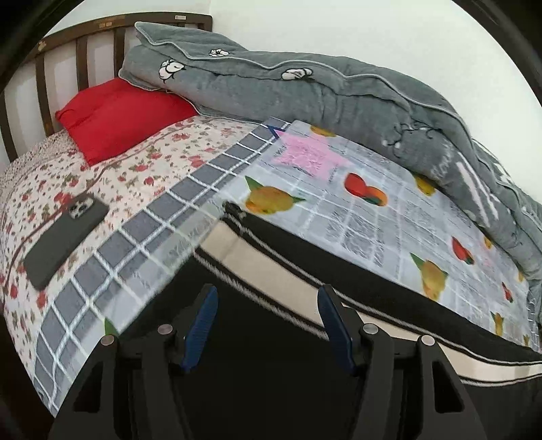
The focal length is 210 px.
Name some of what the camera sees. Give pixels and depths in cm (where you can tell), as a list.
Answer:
- grey quilt [339,91]: 34.9 cm
- dark phone [64,237]
- headboard [78,47]
- red pillow [122,115]: 29.9 cm

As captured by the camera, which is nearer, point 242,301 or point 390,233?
point 242,301

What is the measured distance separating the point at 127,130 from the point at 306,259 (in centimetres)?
39.3

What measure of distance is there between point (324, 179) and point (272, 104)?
0.677 ft

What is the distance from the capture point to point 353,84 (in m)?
0.327

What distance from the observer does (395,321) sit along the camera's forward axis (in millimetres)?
155

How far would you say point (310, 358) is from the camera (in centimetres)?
13.5

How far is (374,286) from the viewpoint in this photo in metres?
0.172

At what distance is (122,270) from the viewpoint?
0.155 meters

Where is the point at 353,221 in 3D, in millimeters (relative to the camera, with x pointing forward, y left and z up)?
(247, -107, 17)

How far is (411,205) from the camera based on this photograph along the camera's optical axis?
11.91 inches

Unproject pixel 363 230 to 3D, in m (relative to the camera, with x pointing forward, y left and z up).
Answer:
(0.239, -0.118, 0.005)

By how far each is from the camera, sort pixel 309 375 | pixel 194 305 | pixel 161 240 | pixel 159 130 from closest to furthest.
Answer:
1. pixel 194 305
2. pixel 309 375
3. pixel 161 240
4. pixel 159 130

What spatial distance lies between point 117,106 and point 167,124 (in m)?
0.143

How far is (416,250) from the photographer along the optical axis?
9.03 inches

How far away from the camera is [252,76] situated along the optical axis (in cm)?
35.1

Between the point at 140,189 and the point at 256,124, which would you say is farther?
the point at 256,124

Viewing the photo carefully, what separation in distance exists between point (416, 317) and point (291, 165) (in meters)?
0.268
